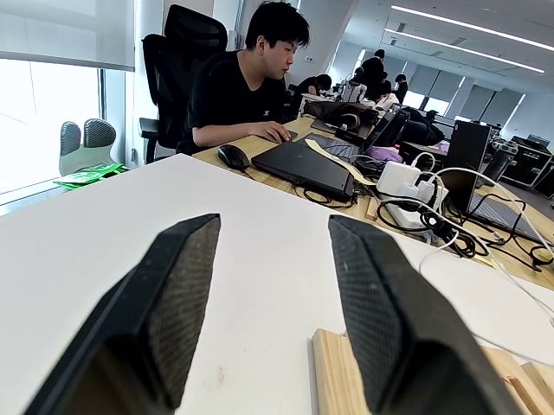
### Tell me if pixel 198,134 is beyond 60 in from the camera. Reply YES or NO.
NO

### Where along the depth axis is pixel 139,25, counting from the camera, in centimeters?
around 138.7 cm

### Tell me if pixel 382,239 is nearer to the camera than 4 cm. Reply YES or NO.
NO

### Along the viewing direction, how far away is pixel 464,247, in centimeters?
around 57.5 cm

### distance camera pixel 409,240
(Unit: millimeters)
around 511 mm

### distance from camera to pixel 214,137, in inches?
around 41.5 in

